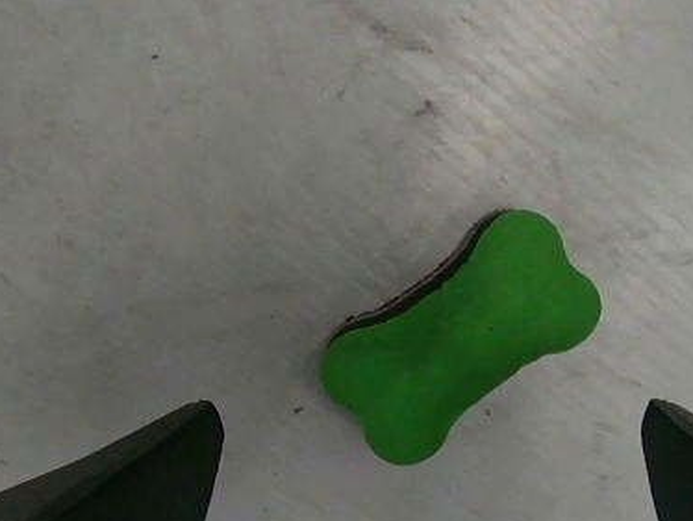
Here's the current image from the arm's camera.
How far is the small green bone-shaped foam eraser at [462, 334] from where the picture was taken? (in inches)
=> Approximately 7.2 in.
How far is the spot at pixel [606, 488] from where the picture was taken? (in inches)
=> Approximately 8.1 in.
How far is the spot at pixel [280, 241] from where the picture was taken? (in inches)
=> Approximately 7.9 in.
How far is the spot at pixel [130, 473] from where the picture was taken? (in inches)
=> Approximately 4.3 in.
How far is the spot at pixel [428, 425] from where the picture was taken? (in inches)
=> Approximately 7.3 in.
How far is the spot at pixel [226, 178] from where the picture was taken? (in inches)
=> Approximately 7.9 in.
